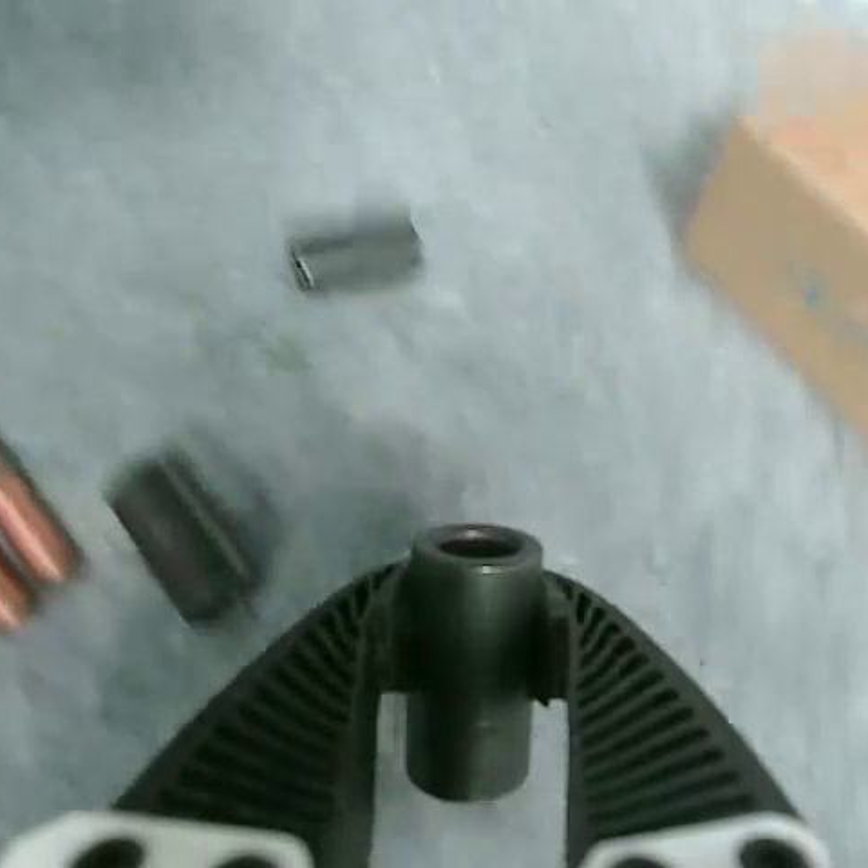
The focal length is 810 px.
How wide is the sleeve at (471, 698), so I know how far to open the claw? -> About 23 millimeters.
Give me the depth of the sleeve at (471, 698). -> About 110 millimeters.
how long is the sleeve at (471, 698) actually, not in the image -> About 38 millimeters.
